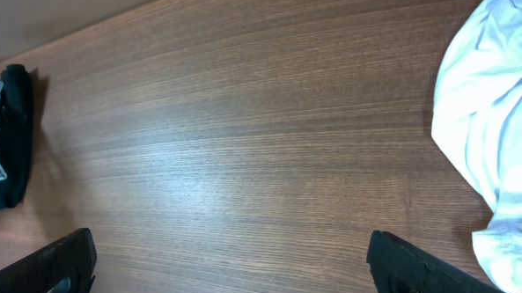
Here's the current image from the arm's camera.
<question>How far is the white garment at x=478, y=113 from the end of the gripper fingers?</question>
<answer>25.9 centimeters</answer>
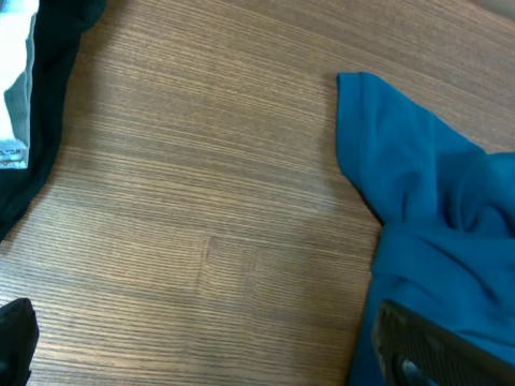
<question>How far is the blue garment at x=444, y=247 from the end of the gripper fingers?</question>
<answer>22.6 centimeters</answer>
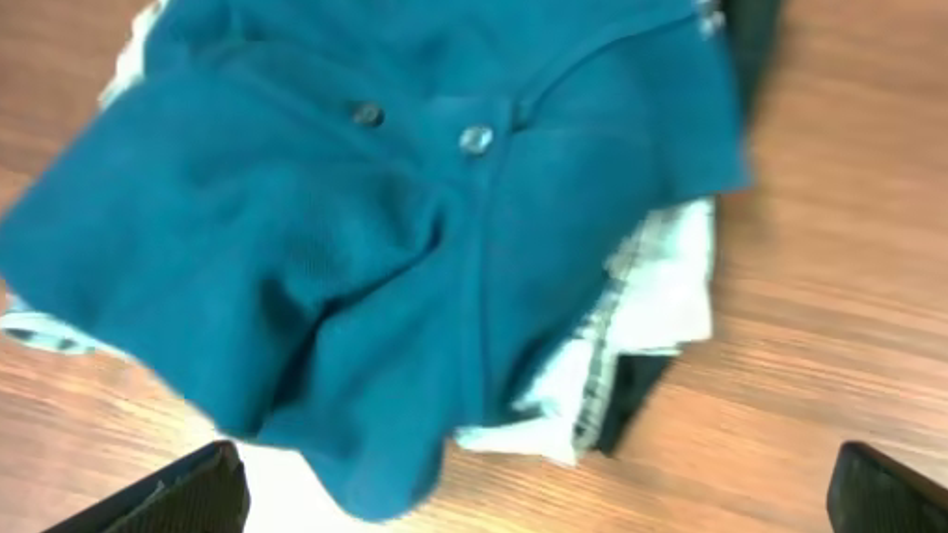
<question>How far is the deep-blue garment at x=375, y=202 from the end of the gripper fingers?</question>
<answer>13.8 centimeters</answer>
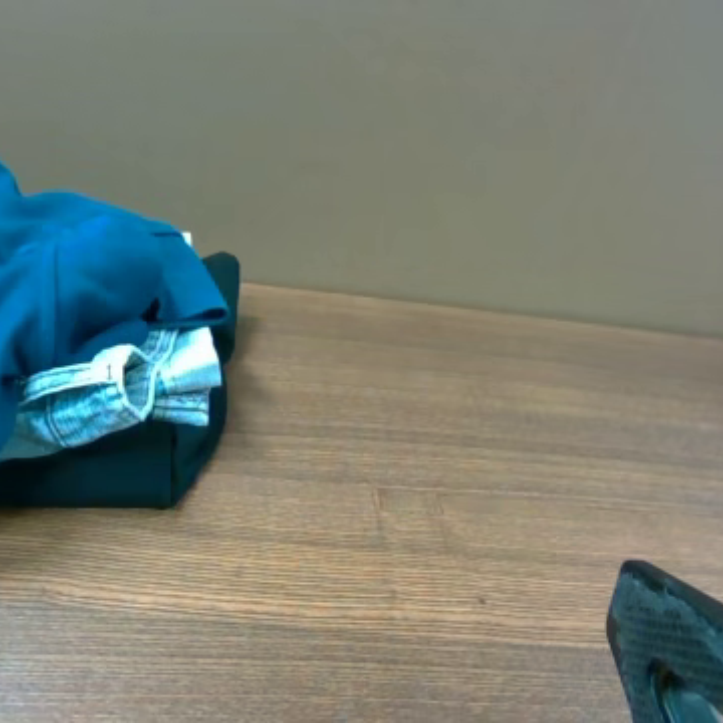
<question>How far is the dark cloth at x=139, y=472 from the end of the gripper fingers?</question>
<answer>25.7 centimeters</answer>
